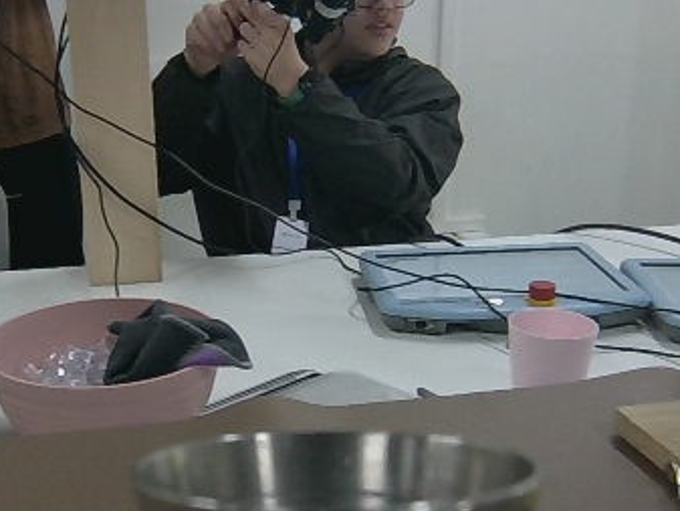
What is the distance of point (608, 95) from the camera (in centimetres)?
287.3

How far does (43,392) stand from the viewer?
0.656 m

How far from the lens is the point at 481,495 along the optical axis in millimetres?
98

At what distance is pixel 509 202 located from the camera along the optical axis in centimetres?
287.6

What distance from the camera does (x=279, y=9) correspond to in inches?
50.31

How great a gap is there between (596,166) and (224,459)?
2.917 metres

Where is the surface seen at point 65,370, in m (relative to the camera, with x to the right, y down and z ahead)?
(-0.227, 0.095, 0.757)

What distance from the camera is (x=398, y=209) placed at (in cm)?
147.1

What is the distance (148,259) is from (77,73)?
0.242 meters

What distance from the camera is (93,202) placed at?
1140 mm

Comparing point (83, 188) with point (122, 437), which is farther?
point (83, 188)

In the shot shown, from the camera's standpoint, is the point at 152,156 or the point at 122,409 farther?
the point at 152,156

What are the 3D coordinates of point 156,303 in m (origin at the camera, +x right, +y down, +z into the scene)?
(-0.151, 0.040, 0.761)

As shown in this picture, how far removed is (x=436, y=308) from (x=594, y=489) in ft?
1.658

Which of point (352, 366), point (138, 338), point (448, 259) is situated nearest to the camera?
point (138, 338)

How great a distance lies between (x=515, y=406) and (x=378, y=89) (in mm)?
1065

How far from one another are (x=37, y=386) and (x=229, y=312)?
445 mm

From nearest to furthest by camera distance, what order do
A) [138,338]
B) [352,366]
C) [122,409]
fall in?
[122,409], [138,338], [352,366]

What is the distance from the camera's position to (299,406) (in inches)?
24.07

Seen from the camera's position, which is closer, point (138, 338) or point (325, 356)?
point (138, 338)

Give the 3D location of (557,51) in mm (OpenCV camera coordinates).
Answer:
(616, -580, 2781)

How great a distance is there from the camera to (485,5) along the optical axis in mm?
2672

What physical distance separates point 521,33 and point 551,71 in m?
0.152
